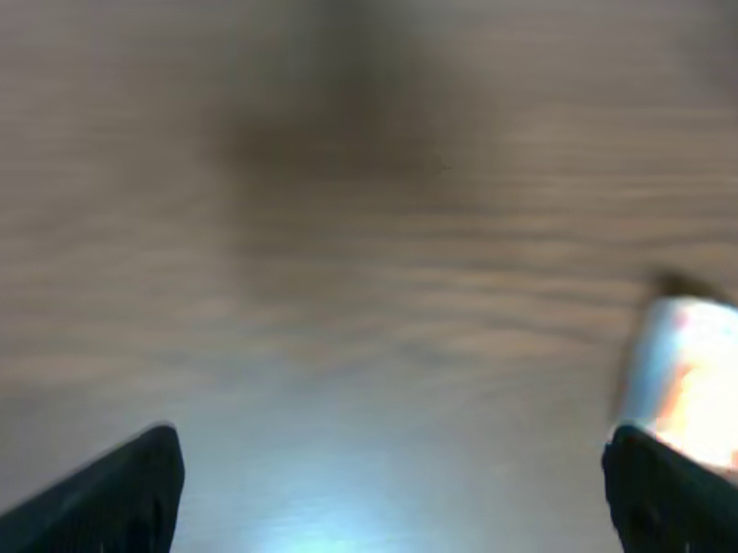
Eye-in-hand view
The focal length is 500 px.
the surface at (672, 527) depth (from camera) (inches) = 3
measured depth of the surface at (62, 137) (inches) = 9
sensor-to-surface at (77, 294) distance (inches) = 9
estimated depth of the surface at (328, 427) (inches) = 9
estimated depth of the surface at (391, 409) (inches) = 9
range the surface at (165, 277) to the surface at (62, 137) (inches) = 3
